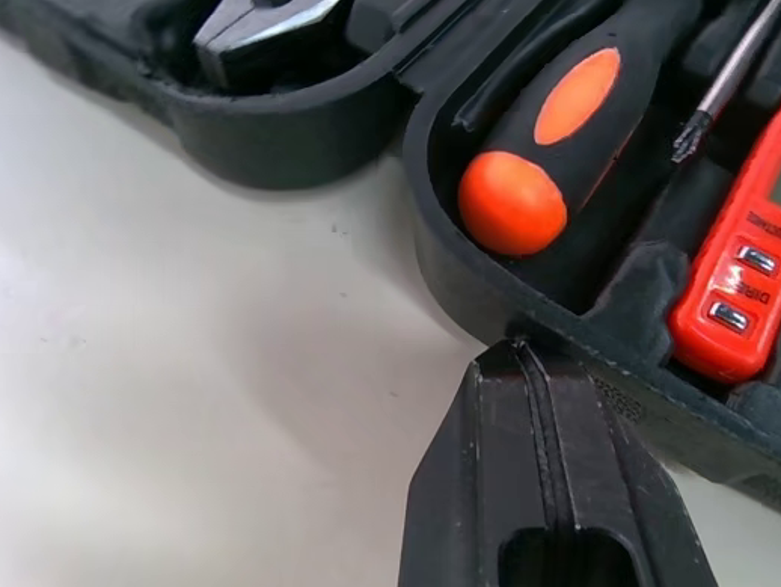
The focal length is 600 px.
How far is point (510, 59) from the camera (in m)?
0.113
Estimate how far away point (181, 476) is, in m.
0.100
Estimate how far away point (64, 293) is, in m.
0.109
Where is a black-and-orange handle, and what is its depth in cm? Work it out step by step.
Pixel: (570, 119)
Edges: (535, 77), (626, 140)
Apparent size = sqrt((626 - 535)^2 + (140 - 77)^2) = 111 px
Actual size: about 2.0 cm
Distance from the camera = focal length * actual size / apparent size = 600 * 2.0 / 111 = 10.8 cm
